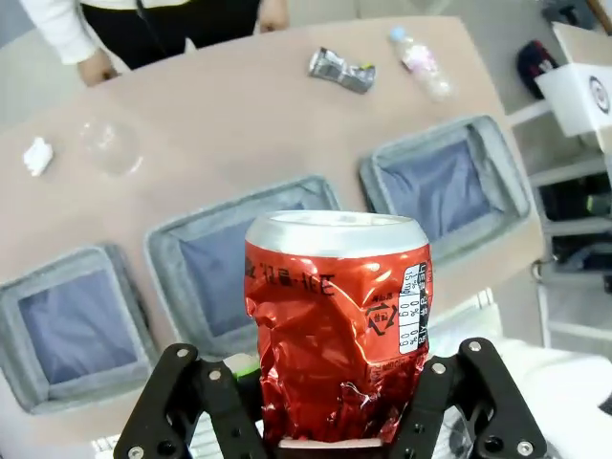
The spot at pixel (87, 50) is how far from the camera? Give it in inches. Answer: 18.4 in
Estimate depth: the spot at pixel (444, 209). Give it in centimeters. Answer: 61.9 cm
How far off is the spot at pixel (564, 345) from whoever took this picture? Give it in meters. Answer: 1.750 m
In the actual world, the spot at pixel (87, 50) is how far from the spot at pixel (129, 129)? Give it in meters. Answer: 0.187 m
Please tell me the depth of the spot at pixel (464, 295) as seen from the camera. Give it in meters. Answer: 0.628 m
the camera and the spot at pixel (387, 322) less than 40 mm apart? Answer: no
